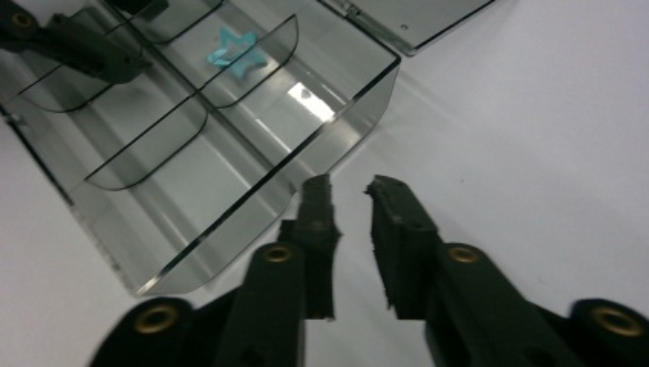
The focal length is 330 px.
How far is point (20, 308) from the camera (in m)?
0.14
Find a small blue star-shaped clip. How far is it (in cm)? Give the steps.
Location: (234, 45)
Opposite edges: (220, 43), (266, 64)
Apparent size = √((266 − 220)² + (64 − 43)²) = 51 px
True size ≈ 2.7 cm
Distance = focal length × true size ÷ apparent size = 330 × 2.7 ÷ 51 = 17.5 cm
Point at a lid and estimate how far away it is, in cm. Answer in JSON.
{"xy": [409, 22], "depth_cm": 18.6}
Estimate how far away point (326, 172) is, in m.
0.16
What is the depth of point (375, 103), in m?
0.14
